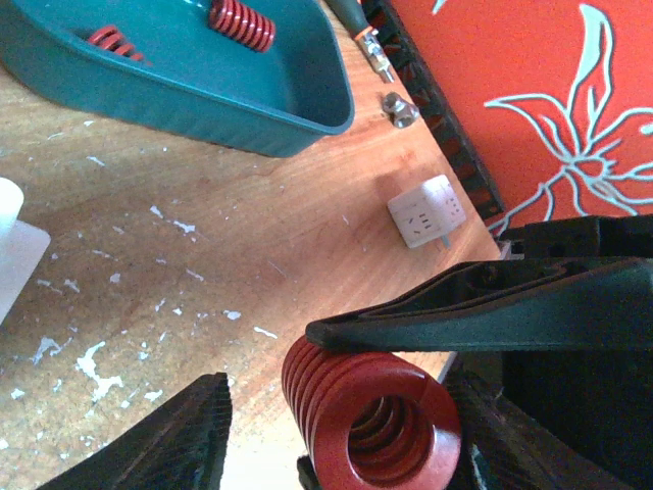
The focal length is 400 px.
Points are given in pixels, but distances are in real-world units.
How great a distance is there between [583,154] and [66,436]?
678 mm

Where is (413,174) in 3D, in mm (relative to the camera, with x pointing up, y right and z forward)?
(97, 103, 512)

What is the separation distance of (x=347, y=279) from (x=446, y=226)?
12.5 centimetres

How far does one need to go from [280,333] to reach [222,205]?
10.1 cm

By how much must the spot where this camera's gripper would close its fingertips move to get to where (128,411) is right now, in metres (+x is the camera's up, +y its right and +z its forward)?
(-0.049, -0.106, 0.107)

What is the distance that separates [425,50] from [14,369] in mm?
666

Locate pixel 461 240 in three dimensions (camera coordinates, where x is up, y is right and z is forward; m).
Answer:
(0.013, 0.174, 0.540)

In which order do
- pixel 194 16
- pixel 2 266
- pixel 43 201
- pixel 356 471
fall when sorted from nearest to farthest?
pixel 356 471, pixel 2 266, pixel 43 201, pixel 194 16

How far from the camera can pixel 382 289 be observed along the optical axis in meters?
0.384

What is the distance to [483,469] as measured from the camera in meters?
0.077

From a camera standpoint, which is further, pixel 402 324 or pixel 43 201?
pixel 43 201

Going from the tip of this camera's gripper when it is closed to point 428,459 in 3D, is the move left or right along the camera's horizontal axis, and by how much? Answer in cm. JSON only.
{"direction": "right", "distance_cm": 1.8}

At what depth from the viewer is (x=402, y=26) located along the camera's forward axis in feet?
2.065

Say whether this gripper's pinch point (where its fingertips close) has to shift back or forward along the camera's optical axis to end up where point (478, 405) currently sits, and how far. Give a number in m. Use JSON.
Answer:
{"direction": "back", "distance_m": 0.023}

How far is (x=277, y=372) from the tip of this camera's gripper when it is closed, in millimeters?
187

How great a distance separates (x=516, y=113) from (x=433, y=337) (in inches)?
24.73

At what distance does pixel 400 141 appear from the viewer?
519 millimetres

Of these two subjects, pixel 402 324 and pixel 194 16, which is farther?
pixel 194 16

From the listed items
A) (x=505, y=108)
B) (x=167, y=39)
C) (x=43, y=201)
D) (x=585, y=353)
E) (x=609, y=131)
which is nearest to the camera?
(x=585, y=353)

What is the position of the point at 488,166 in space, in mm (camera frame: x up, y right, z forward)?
(139, 259, 664)

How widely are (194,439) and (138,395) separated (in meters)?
0.160

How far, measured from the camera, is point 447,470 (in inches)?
3.14

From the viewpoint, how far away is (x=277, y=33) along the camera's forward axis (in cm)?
37.7

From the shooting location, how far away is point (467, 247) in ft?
1.795

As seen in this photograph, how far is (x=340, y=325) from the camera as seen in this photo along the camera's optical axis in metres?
0.090

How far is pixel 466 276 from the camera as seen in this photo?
0.431ft

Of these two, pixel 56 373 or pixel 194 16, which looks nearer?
pixel 56 373
